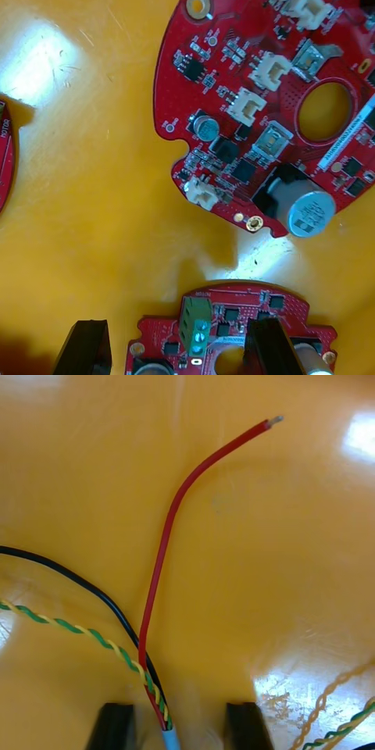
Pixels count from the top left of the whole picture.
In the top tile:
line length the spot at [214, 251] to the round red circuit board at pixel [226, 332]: 0.035 metres
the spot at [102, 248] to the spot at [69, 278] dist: 0.019 metres
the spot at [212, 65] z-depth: 0.081 metres
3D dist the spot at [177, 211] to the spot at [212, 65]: 0.052 metres
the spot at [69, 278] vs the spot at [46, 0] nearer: the spot at [46, 0]
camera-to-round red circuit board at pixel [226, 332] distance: 0.125 metres
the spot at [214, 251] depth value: 0.119 metres
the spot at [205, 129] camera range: 0.082 metres
